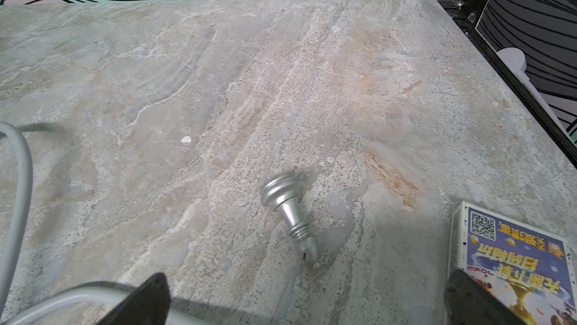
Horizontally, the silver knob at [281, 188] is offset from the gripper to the left.
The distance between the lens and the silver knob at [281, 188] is 18 centimeters.
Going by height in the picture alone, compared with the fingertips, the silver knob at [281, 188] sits higher.
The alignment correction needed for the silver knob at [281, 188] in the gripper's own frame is 1 centimeter left and 3 centimeters down.
